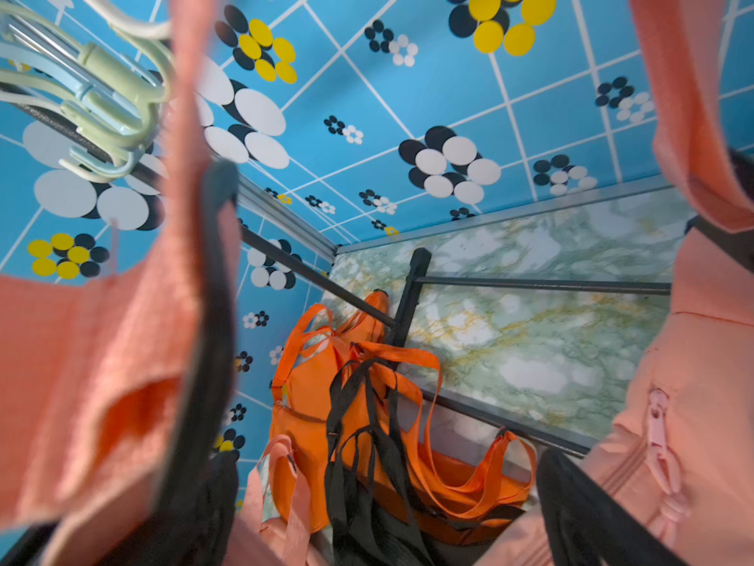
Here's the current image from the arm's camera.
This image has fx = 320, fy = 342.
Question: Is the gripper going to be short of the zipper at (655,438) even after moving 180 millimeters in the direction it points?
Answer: no

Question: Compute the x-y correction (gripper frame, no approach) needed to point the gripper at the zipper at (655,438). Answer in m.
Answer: right by 0.20, down by 0.11

